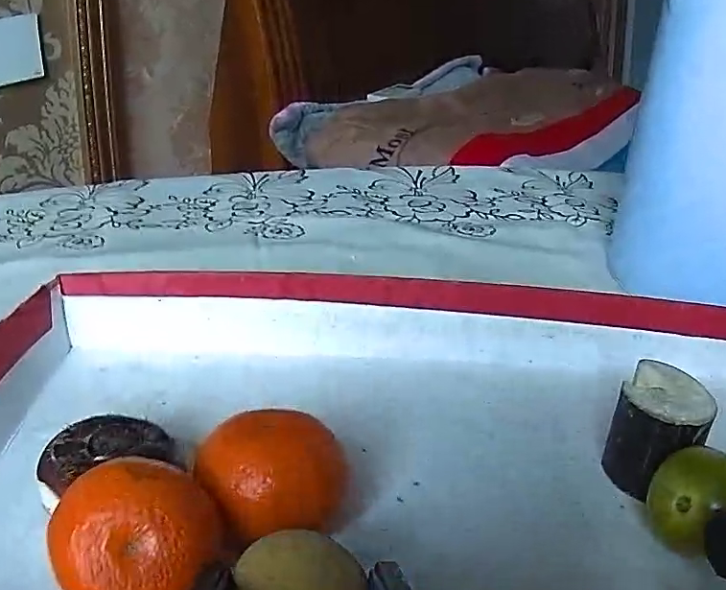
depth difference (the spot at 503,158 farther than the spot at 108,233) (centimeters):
66.8
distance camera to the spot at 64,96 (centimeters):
90.0
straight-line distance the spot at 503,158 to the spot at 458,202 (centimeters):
62.6
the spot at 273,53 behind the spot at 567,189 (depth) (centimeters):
53.3
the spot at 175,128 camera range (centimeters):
113.9
